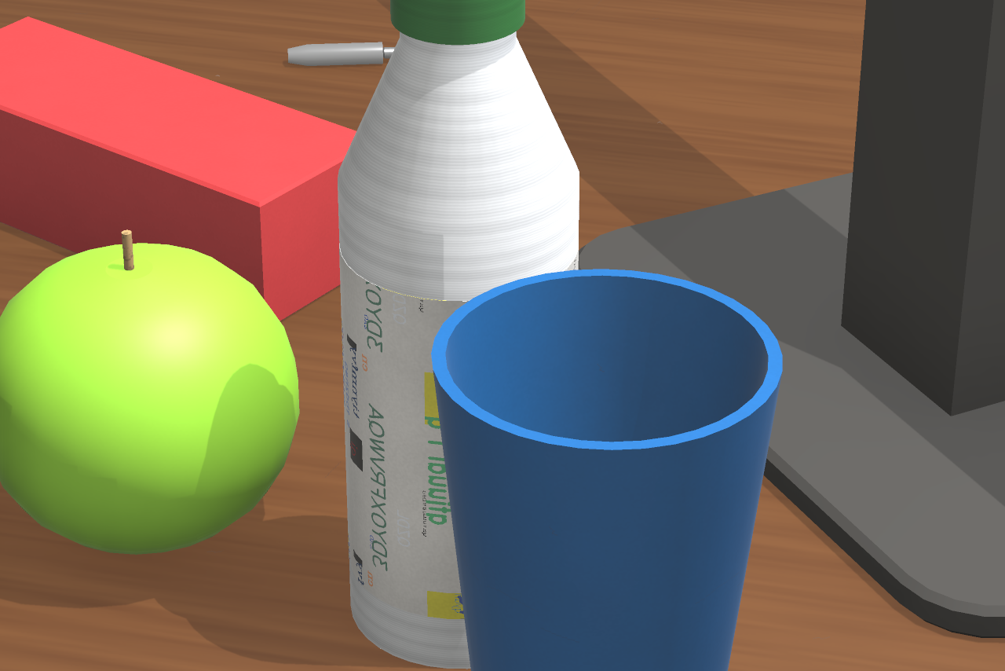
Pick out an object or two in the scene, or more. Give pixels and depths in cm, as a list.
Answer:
- plug (339,54): 95.4 cm

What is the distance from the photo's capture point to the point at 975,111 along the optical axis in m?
0.697

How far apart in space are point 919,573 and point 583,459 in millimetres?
168

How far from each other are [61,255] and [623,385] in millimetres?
285

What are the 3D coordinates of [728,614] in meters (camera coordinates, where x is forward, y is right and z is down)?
(0.582, 0.049, 0.060)

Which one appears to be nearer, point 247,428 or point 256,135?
point 247,428

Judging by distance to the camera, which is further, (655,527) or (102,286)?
(102,286)

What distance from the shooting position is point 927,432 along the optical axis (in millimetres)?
734

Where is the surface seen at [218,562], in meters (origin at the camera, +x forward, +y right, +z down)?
(0.697, -0.073, 0.059)

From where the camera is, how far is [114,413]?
654 millimetres

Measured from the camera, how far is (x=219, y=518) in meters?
0.679

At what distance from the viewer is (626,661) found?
571 millimetres

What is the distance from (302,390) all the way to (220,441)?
10.7 centimetres

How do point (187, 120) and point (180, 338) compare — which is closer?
point (180, 338)

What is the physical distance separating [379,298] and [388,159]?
3.3 centimetres

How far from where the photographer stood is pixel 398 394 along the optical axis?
24.55 inches

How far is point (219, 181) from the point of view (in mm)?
789

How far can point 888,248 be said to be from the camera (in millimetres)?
750
